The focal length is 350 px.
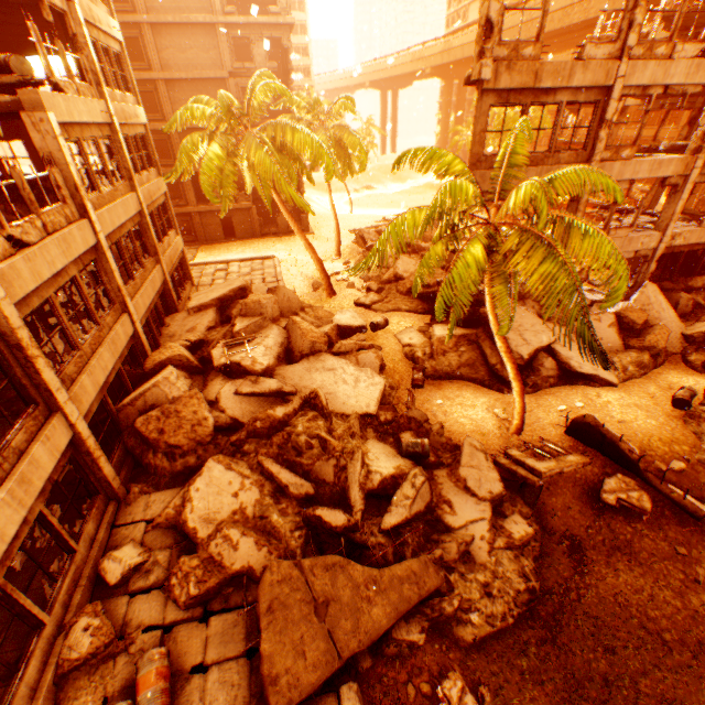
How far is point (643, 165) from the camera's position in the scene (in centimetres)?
1381

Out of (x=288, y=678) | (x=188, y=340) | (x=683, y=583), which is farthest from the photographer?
(x=188, y=340)

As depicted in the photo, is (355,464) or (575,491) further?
(575,491)

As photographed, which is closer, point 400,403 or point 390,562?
point 390,562

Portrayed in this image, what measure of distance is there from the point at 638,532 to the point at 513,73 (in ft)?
45.1

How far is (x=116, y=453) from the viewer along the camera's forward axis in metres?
10.0

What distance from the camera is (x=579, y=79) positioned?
11648 millimetres

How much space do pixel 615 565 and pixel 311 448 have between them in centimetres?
809

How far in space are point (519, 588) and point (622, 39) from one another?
1667cm

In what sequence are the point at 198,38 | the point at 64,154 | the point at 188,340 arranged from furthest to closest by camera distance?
the point at 198,38, the point at 188,340, the point at 64,154

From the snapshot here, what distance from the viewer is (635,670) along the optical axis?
707 cm

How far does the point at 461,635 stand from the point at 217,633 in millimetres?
5036

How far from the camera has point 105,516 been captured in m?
8.95

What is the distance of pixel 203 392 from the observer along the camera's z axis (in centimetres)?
1180

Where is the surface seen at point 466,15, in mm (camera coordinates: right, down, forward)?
(22863, -67484, 70688)

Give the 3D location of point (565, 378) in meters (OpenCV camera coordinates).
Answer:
(8.17, 0.99, 13.51)

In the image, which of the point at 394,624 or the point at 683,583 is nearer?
the point at 394,624

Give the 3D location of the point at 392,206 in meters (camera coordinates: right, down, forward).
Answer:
(6.46, -23.45, 56.62)

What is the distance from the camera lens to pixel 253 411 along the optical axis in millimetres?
11336

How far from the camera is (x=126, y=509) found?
9312 millimetres

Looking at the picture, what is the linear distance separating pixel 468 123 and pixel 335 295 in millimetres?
55078

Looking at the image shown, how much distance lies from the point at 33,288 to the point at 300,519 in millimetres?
7806

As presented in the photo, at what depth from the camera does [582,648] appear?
7.32 m
